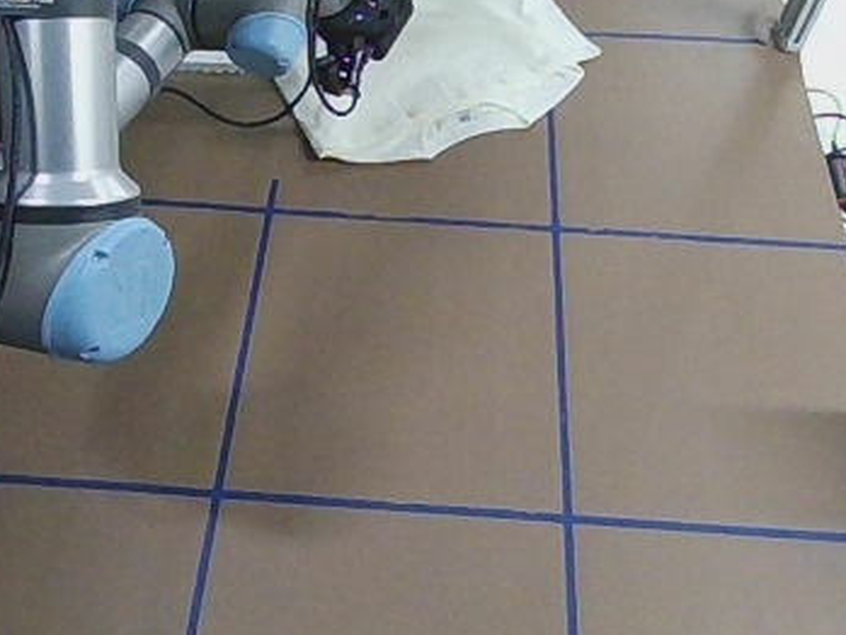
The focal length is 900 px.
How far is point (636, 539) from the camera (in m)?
0.989
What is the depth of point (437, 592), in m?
0.958
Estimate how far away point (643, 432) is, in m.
1.063
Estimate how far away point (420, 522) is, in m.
1.000
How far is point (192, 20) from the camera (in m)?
0.963
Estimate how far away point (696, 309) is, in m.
1.161
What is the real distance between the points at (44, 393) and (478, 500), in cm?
53.7
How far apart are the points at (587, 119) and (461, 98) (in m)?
0.193
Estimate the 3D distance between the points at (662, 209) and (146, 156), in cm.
74.3
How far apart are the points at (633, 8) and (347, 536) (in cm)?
99.3
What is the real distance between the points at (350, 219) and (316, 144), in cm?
13.9
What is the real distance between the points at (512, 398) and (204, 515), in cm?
38.4
